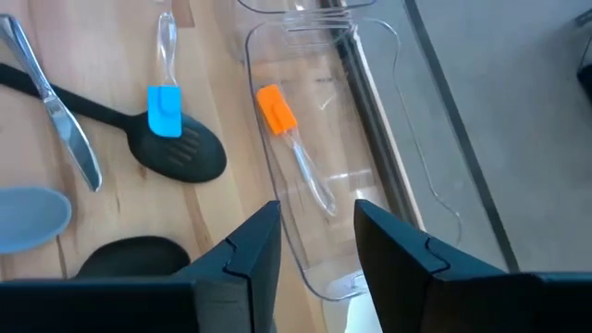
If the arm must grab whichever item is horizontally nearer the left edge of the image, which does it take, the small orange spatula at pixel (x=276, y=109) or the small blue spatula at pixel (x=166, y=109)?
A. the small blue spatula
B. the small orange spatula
A
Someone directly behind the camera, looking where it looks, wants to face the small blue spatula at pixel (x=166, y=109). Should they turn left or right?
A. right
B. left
B
